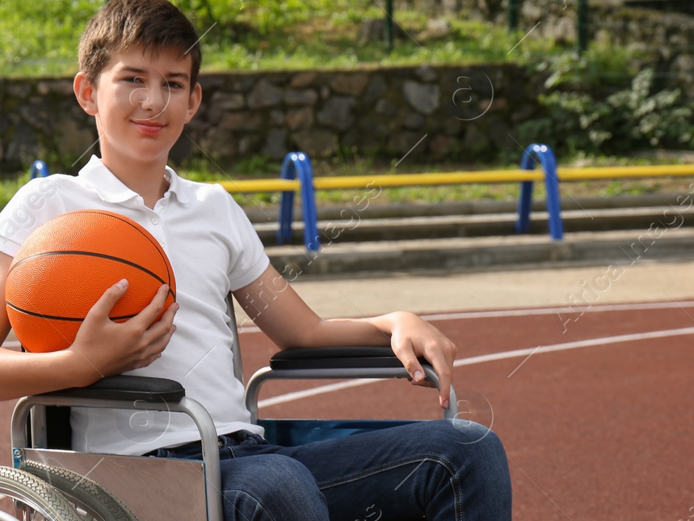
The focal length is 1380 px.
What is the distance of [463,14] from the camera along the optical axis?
755 inches

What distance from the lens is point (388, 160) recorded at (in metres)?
15.8

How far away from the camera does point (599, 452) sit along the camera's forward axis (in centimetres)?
606

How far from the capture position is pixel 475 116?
16470 mm

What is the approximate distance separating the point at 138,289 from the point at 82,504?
19.3 inches

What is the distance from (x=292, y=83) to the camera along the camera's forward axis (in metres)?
15.5

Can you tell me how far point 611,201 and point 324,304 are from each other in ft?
14.8

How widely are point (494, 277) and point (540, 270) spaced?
0.54m

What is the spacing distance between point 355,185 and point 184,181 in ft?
29.6

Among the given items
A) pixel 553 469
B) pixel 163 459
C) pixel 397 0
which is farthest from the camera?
pixel 397 0

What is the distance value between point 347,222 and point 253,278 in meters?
9.75

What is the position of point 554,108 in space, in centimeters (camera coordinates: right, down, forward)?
(248, -181, 1661)

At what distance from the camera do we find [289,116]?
50.9 feet

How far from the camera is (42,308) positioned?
2663 mm

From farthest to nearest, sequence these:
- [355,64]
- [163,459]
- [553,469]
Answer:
[355,64] > [553,469] > [163,459]

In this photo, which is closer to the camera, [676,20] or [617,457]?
[617,457]

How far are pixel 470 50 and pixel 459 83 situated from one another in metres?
1.19

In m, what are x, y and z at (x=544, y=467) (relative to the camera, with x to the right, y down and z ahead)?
(0.83, 0.86, 5.82)

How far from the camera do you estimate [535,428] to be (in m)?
6.51

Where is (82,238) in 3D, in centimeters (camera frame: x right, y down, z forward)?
(-51, -4, 268)

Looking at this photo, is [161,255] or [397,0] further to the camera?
[397,0]

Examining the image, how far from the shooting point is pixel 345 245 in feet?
41.4

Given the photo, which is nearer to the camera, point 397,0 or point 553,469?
point 553,469
